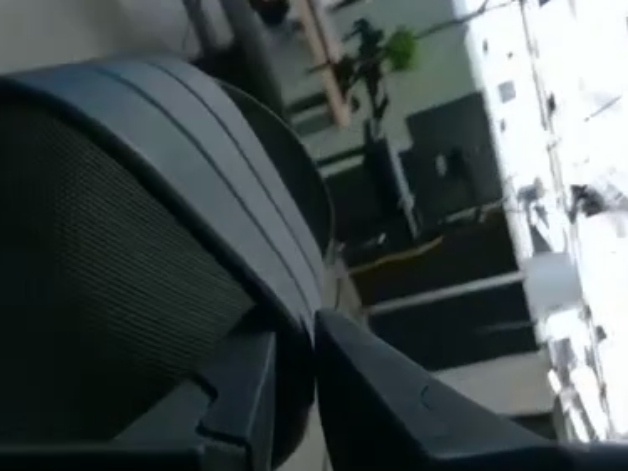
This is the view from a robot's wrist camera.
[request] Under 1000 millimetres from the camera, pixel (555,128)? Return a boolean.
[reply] false
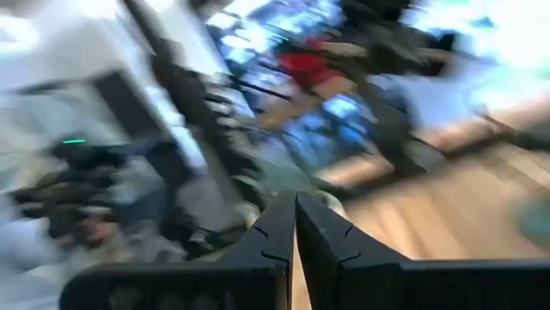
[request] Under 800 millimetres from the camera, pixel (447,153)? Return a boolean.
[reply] true
